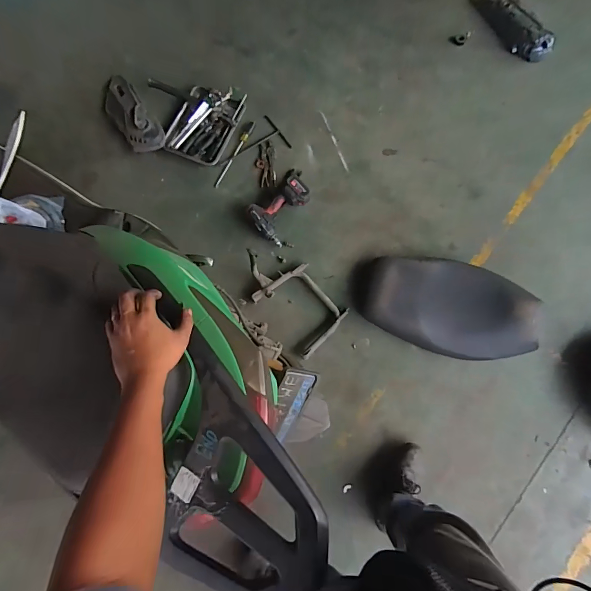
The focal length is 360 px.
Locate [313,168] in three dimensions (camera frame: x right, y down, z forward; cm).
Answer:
(7.6, -53.1, 152.6)

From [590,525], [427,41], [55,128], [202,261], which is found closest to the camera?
[202,261]

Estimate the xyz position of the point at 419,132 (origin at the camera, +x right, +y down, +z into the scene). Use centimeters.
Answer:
(50.3, -66.1, 147.7)

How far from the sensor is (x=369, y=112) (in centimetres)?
157.1

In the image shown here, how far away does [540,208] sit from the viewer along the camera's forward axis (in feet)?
4.694

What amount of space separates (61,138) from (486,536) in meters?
2.141

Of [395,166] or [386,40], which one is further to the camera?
[386,40]

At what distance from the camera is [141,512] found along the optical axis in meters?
0.360

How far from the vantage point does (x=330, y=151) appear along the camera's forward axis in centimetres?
154.5

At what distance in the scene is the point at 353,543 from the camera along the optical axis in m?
1.136

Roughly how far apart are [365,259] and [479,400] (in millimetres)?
651

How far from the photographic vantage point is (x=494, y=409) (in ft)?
4.193

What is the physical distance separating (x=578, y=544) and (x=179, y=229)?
1.746 meters

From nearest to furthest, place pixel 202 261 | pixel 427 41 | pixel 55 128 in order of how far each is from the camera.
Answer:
pixel 202 261
pixel 55 128
pixel 427 41

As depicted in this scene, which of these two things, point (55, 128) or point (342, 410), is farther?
point (55, 128)

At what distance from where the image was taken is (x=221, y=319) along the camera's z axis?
646mm

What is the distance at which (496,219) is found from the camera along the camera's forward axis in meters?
1.456

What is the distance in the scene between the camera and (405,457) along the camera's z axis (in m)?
1.195

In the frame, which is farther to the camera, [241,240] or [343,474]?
[241,240]

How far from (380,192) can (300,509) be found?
1.296 m

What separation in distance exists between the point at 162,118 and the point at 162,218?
45.9 cm

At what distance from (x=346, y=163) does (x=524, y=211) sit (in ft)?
2.417

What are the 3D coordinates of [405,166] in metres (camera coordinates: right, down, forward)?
(0.438, -0.513, 1.445)
